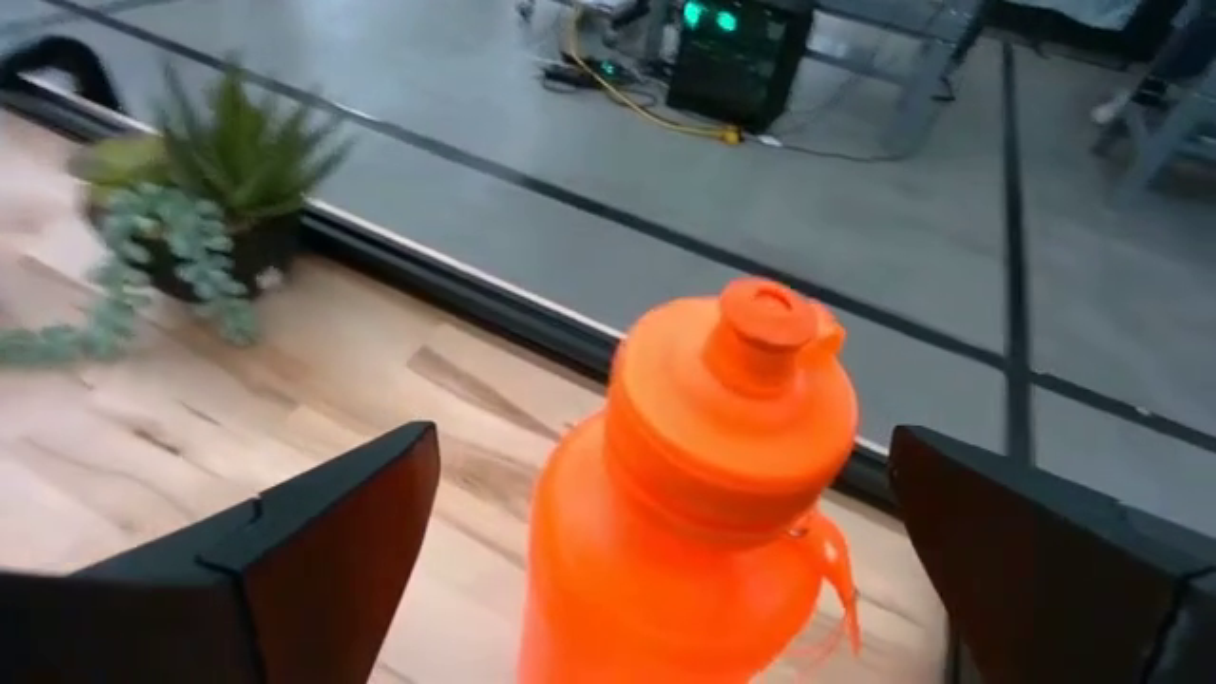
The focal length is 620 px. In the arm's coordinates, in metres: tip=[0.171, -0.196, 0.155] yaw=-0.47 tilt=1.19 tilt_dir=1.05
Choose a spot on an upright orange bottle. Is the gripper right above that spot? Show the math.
Upright orange bottle: at (694, 487)
Where the gripper would land: (667, 450)
Gap right in the picture ≈ 0.005 m
Gap up in the picture ≈ -0.005 m
Picture right, in the arm's axes = (cos(yaw), sin(yaw)) = (cos(-0.47), sin(-0.47)) = (0.892, -0.453)
Picture up, in the arm's axes = (-sin(yaw), cos(yaw)) = (0.453, 0.892)
Move = gap right · picture right + gap up · picture up = 0.005 · (0.892, -0.453) + (-0.005) · (0.453, 0.892) = (0.002, -0.007) m
New position = tip + move = (0.171, -0.196) + (0.002, -0.007) = (0.173, -0.203) m
Length of the move = √(0.002² + (-0.007)²) = 0.007 m
Lined up (within 0.02 m)? 0.007 < 0.02, so yes
